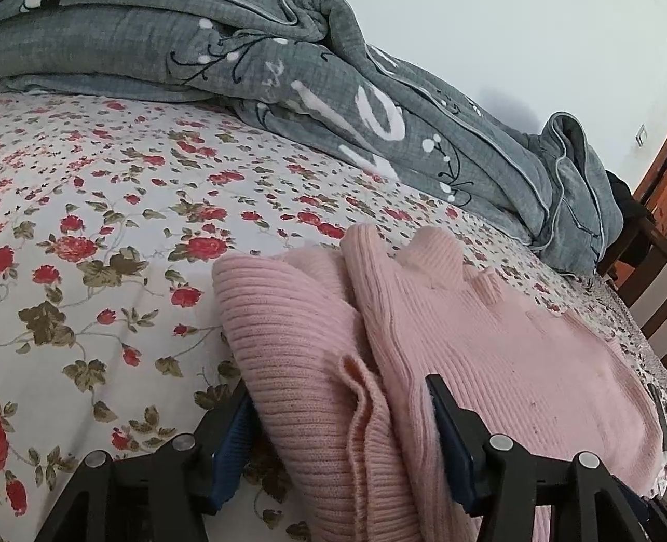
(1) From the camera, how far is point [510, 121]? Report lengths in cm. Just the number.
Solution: 78.9
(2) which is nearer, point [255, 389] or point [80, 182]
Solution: point [255, 389]
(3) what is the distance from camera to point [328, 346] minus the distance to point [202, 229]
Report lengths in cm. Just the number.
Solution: -7.4
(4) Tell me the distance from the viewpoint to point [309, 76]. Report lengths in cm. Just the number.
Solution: 34.6
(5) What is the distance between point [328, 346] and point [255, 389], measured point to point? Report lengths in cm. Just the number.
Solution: 2.7
